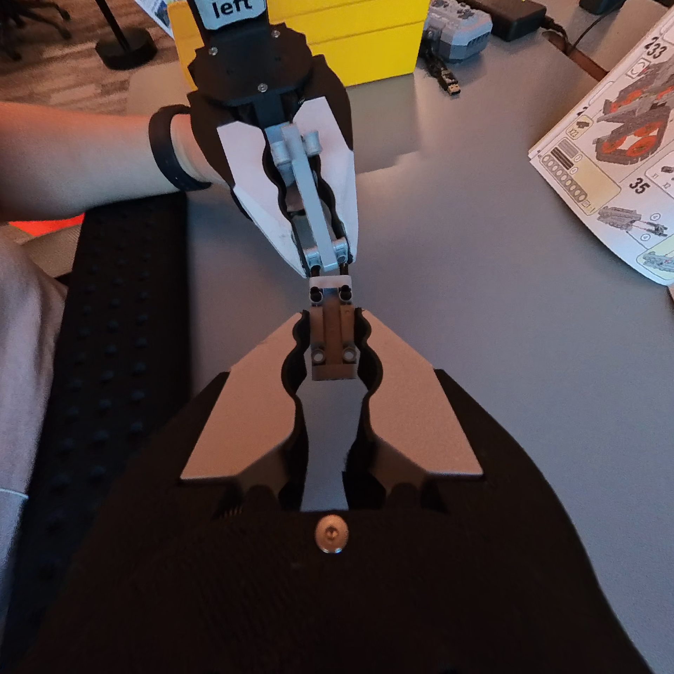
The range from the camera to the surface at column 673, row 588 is 153 millimeters.
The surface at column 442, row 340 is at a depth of 221 millimeters.
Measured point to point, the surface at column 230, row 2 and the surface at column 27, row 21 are 4130 millimeters apart.
